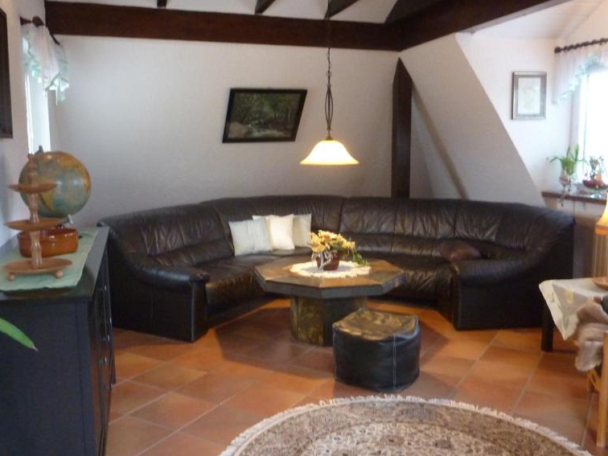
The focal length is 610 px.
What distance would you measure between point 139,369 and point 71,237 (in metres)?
1.47

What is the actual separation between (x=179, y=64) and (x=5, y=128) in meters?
2.55

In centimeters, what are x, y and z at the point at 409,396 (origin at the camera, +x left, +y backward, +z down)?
(-63, -363, 101)

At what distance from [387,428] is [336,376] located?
697 mm

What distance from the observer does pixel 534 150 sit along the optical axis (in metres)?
5.62

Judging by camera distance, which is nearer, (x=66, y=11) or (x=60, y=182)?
(x=60, y=182)

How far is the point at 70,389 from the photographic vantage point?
2.25 meters

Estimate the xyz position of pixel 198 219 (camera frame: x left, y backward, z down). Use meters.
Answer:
(0.99, -5.64, -0.08)

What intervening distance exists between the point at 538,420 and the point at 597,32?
339 centimetres

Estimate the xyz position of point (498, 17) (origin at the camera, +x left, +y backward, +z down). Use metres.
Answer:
(-1.44, -4.56, -1.56)

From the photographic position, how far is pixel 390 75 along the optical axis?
6.37 meters

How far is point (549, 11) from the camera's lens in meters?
5.06

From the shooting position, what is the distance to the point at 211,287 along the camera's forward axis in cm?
481

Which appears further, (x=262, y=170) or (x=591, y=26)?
(x=262, y=170)

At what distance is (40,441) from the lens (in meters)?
2.25

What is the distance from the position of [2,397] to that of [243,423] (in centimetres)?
143

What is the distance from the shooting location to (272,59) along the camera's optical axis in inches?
225

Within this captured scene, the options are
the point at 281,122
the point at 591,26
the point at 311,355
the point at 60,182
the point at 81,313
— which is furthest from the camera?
the point at 281,122

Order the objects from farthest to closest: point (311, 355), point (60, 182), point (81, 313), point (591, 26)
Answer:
point (591, 26) > point (311, 355) > point (60, 182) > point (81, 313)

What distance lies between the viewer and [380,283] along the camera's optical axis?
14.1 feet

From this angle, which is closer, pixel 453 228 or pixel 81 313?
pixel 81 313

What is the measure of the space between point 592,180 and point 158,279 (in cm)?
368

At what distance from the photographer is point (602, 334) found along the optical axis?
128 inches
